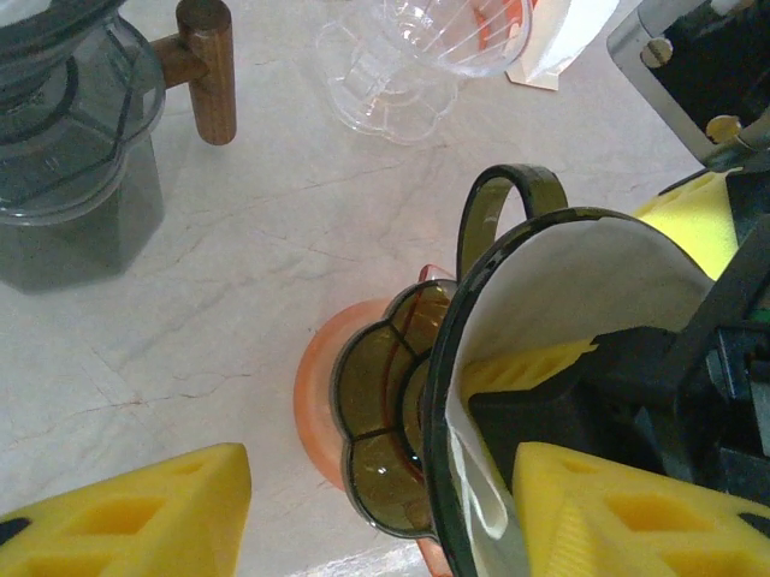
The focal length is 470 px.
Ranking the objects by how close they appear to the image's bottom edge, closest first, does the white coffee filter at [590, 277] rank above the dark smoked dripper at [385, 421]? No
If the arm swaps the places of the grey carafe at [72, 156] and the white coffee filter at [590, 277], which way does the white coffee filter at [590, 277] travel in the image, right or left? Left
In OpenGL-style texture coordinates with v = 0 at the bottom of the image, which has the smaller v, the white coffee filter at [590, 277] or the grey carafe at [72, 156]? The white coffee filter
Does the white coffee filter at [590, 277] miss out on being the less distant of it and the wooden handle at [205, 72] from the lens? No
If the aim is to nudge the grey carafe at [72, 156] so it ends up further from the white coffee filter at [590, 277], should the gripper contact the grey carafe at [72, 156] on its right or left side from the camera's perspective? Right
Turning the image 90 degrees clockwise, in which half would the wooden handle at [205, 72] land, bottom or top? Top
